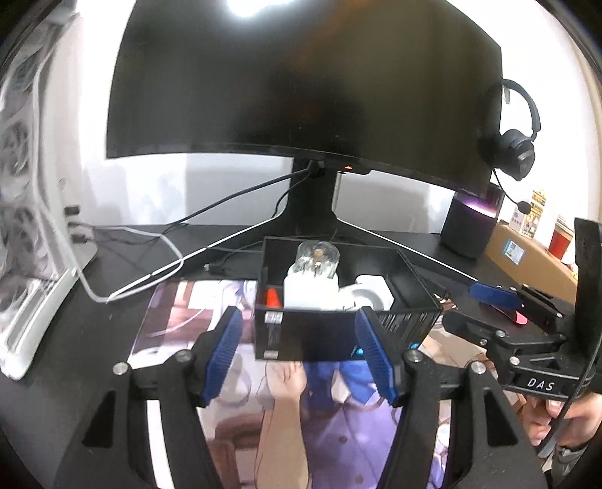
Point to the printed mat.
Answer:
[226,376]

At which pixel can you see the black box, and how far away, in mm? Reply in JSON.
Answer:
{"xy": [331, 320], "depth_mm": 175}

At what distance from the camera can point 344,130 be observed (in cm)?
23.9

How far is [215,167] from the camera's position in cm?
53.5

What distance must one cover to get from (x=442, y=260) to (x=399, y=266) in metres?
0.253

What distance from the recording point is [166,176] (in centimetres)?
51.3

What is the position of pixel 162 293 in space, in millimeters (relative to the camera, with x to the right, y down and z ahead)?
(-174, 56, 254)

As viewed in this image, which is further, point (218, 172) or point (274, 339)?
point (218, 172)

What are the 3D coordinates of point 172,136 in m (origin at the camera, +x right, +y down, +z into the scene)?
(-0.139, -0.126, 0.205)

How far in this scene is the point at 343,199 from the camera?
2.088 feet

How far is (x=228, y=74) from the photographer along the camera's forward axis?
184 mm

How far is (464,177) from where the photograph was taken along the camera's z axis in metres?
0.298

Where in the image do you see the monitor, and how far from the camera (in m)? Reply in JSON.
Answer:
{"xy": [301, 83], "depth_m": 0.204}

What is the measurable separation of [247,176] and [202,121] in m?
0.362

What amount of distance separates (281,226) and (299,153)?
208 millimetres

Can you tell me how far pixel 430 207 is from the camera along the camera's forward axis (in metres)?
0.712

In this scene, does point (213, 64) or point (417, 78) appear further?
point (417, 78)

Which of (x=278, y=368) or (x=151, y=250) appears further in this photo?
(x=151, y=250)

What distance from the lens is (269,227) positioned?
42.3 centimetres

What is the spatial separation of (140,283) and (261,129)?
0.784 ft
